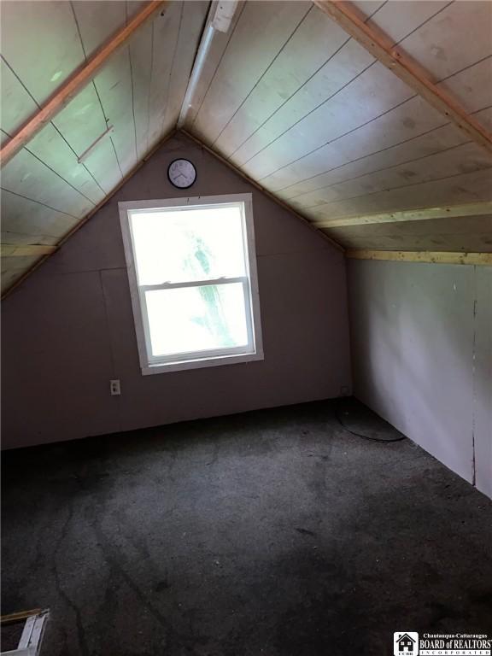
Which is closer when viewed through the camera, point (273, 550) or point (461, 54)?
point (461, 54)

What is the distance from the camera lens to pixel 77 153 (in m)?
1.77

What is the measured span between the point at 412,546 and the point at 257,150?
2.30m

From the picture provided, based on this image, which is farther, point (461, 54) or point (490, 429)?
point (490, 429)

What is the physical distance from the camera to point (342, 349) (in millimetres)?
3822

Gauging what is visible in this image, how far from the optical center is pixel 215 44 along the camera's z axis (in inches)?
66.4

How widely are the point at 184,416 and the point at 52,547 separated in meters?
1.53

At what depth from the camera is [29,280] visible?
3203mm

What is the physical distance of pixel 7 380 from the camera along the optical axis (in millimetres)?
3256

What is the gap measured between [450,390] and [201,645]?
1.86 metres

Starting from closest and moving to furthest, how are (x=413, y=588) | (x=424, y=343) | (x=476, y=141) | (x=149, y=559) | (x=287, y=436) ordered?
(x=476, y=141), (x=413, y=588), (x=149, y=559), (x=424, y=343), (x=287, y=436)

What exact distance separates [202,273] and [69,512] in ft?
6.43

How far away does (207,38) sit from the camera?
1.67m

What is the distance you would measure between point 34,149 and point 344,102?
3.55 ft

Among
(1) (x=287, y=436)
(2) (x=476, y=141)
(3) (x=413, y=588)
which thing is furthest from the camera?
(1) (x=287, y=436)

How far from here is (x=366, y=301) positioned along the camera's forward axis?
3.43 metres

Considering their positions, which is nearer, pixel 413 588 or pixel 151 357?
pixel 413 588

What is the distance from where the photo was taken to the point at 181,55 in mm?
1790

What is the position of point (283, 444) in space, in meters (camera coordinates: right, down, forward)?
(0.27, 0.86, 3.14)

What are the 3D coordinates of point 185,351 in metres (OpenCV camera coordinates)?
(-0.51, 0.20, 3.59)

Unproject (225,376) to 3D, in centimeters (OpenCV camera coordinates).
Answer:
(-17, 41, 365)

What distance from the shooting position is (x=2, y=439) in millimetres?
3340

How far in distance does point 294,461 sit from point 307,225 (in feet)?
6.27
